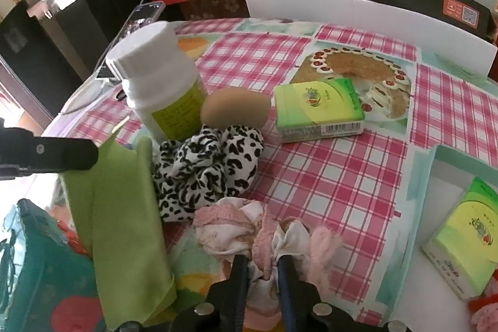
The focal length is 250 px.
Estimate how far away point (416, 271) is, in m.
0.118
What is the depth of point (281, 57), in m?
0.236
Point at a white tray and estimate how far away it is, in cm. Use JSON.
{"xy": [455, 176], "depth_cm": 12.9}
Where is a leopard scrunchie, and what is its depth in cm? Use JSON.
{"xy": [203, 168], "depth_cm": 14.5}
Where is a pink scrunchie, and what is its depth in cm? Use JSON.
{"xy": [251, 232], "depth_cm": 13.1}
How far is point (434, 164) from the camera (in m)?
0.132
